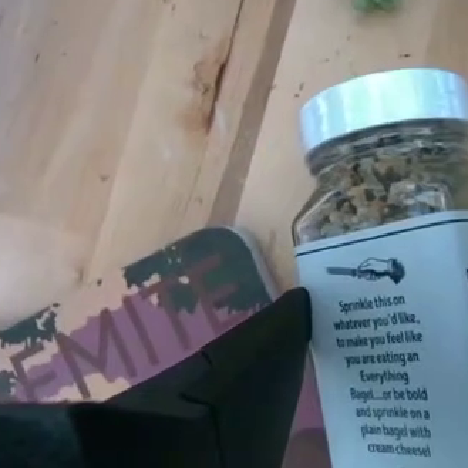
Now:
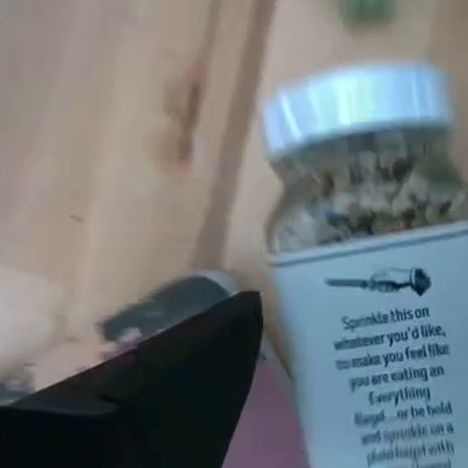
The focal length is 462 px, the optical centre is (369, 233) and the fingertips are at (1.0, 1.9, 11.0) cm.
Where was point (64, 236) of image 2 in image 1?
[90, 194]
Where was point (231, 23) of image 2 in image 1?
[256, 4]
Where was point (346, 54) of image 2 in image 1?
[357, 40]
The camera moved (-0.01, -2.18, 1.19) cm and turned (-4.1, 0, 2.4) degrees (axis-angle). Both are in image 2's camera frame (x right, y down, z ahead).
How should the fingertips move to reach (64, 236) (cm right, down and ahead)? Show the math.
Match in image 1: (90, 194)
Lens distortion: small
With the camera's turn undone = (90, 194) rotated by (4.1, 0, -2.4) degrees = (86, 172)
Parallax in y = 172 − 236 = -64 px
Pixels from centre = 172 − 233 = -61 px
Depth = (focal length × move down − pixels from centre × move ahead) ÷ parallax = (462 × (-2.18) − (-61) × 1.19) ÷ (-64) = (-1007.16 − (-72.59)) ÷ (-64) = -934.57 ÷ (-64) = 14.6 cm
Right of the camera = (x − centre x) × depth ÷ focal length = (64 − 369) × 14.6 ÷ 462 = -9.6 cm
Down from the camera = (y − centre y) × depth ÷ focal length = (236 − 233) × 14.6 ÷ 462 = 0.1 cm
Offset = (right, down, depth) − fingertips = (-9.6, 0.1, 14.6) − (1.0, 1.9, 11.0) = (-10.6, -1.8, 3.6) cm
Between the fingers? no
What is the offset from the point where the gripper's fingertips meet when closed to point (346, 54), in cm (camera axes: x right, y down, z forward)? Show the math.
Match in image 1: (357, 40)
Lens distortion: small
With the camera's turn undone = (357, 40) rotated by (4.1, 0, -2.4) degrees = (348, 1)
Parallax in y = 1 − 54 = -53 px
Pixels from centre = 1 − 233 = -232 px
Depth = (focal length × move down − pixels from centre × move ahead) ÷ parallax = (462 × (-2.18) − (-232) × 1.19) ÷ (-53) = (-1007.16 − (-276.08)) ÷ (-53) = -731.08 ÷ (-53) = 13.8 cm
Right of the camera = (x − centre x) × depth ÷ focal length = (346 − 369) × 13.8 ÷ 462 = -0.7 cm
Down from the camera = (y − centre y) × depth ÷ focal length = (54 − 233) × 13.8 ÷ 462 = -5.3 cm
Offset = (right, down, depth) − fingertips = (-0.7, -5.3, 13.8) − (1.0, 1.9, 11.0) = (-1.7, -7.2, 2.8) cm
Between the fingers? no
